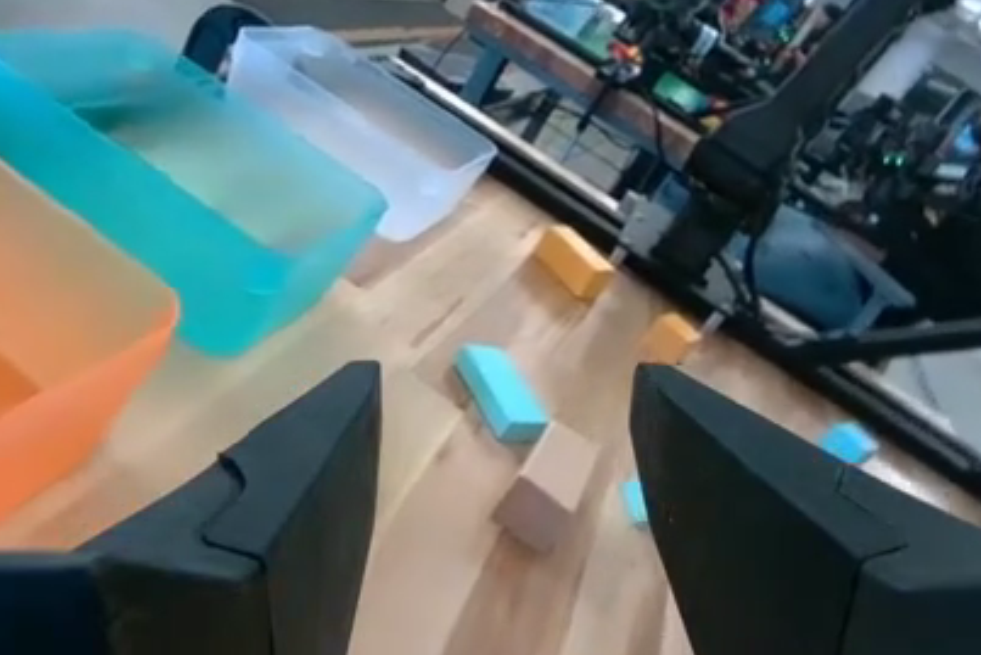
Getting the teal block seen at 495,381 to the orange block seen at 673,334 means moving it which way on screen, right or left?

Right.

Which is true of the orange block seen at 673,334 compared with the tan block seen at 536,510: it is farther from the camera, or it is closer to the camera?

Farther.

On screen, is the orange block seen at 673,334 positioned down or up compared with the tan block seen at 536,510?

Up.

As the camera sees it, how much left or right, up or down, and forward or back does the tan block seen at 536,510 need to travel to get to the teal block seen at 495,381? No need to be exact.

Left 1 inch / up 2 inches / forward 3 inches.

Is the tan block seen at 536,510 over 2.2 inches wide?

No.

